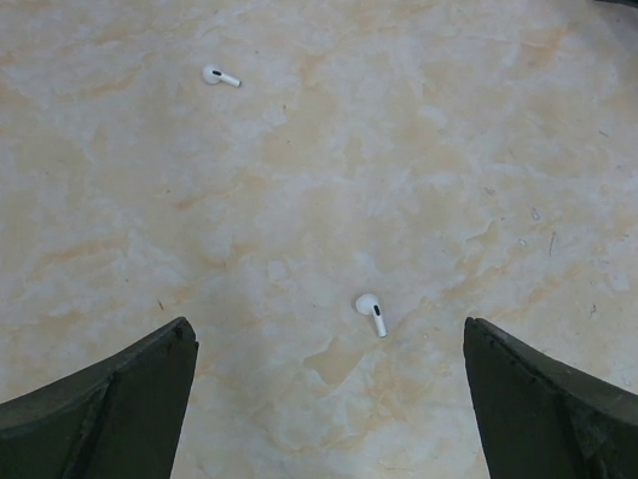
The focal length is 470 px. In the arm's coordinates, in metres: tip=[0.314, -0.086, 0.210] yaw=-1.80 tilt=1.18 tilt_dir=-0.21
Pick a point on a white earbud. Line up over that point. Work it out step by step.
White earbud: at (367, 305)
Spot straight below the gripper: (348, 381)
Gap right in the image ≈ 0.014 m
Gap up in the image ≈ 0.053 m
Image right, in the arm's axes = (cos(yaw), sin(yaw)) = (cos(-1.80), sin(-1.80)) = (-0.227, -0.974)
Image up, in the arm's axes = (-sin(yaw), cos(yaw)) = (0.974, -0.227)
Move = gap right × image right + gap up × image up = 0.014 × (-0.227, -0.974) + 0.053 × (0.974, -0.227) = (0.048, -0.026) m
New position = tip + move = (0.314, -0.086) + (0.048, -0.026) = (0.362, -0.112) m
Distance to move = √(0.048² + (-0.026)²) = 0.055 m
Lined up before the move (within 0.02 m)? 0.055 ≥ 0.02, so no
